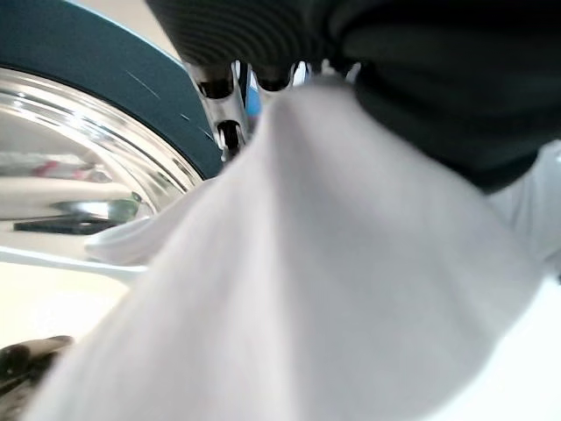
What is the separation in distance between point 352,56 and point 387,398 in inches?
3.25

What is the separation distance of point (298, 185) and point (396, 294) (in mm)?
39

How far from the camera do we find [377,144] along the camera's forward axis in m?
0.07

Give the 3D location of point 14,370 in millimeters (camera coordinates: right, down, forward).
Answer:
(-155, 82, 154)

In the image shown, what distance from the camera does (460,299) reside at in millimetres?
73

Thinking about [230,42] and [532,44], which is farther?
[230,42]

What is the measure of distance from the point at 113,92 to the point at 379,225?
0.29m

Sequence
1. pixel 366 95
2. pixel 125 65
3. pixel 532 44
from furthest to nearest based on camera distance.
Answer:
pixel 125 65 → pixel 366 95 → pixel 532 44

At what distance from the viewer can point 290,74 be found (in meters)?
0.09

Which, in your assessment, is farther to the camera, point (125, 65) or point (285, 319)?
point (125, 65)

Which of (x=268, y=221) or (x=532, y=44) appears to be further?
(x=268, y=221)

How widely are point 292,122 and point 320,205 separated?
25mm

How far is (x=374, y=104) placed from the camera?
68 millimetres

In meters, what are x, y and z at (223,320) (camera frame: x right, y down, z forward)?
(-0.017, 0.025, 0.073)

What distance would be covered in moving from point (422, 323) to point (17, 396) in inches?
8.32

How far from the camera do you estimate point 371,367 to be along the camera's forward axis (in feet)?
0.23

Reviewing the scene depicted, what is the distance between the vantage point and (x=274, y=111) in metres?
0.08

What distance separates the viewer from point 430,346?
7.2cm

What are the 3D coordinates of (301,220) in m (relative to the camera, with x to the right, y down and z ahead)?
(0.004, -0.002, 0.073)

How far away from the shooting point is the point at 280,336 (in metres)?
0.07

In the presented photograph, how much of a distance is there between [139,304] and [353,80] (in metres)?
0.09

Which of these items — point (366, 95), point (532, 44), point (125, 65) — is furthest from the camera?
point (125, 65)

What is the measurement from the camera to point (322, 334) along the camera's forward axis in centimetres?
7.0
